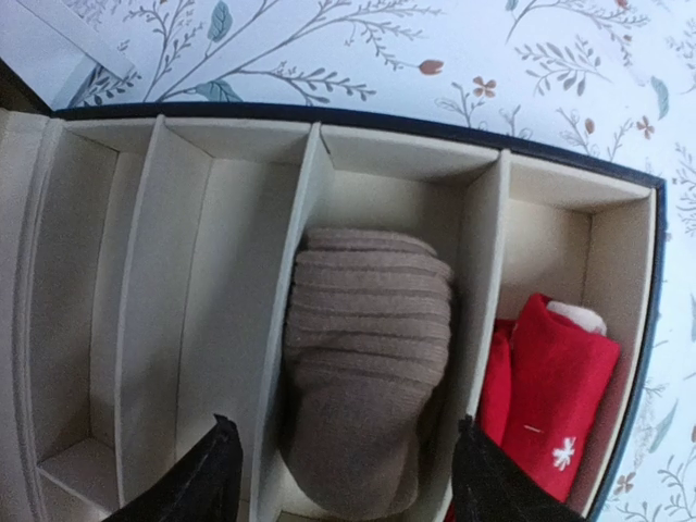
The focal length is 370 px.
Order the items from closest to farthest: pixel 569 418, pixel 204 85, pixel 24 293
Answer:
pixel 569 418 → pixel 24 293 → pixel 204 85

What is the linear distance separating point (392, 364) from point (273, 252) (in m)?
0.07

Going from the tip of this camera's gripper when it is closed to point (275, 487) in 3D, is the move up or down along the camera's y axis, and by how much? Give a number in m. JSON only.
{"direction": "down", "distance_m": 0.040}

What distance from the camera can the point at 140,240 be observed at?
0.12m

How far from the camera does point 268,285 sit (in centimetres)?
15.1

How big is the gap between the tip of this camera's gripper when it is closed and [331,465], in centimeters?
1.4

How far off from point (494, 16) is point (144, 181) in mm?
179

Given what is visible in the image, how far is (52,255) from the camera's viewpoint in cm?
12.5

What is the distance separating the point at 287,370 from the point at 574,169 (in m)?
0.11

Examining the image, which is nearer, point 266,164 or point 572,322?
point 572,322

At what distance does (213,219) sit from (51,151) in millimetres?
79

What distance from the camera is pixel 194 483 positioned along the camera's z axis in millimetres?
63

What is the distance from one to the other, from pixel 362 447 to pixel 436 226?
8.8 cm

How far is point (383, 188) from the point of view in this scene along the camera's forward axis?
148mm

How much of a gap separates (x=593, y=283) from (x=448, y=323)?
77 millimetres

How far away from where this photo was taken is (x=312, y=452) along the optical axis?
0.10 meters

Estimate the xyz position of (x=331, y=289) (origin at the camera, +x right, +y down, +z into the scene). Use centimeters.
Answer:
(-0.4, 1.0, 10.4)

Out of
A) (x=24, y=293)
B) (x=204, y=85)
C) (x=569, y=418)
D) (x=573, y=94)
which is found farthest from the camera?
(x=204, y=85)

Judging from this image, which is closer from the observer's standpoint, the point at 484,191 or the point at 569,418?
the point at 569,418

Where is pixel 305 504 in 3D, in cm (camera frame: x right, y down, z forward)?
(-1.8, 11.5, 14.5)

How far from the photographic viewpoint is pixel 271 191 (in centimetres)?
15.2

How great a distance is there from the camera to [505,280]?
0.14 metres

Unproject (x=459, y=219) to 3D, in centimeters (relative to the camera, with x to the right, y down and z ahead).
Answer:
(4.6, -1.5, 14.4)

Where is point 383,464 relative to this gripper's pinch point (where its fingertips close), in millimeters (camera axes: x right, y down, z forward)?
(11, 10, 4)

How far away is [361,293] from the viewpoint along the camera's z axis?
0.338 feet

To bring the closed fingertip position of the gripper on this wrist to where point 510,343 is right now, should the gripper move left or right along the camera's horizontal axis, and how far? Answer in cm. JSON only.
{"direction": "right", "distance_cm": 5.6}

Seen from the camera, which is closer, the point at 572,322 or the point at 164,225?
the point at 572,322
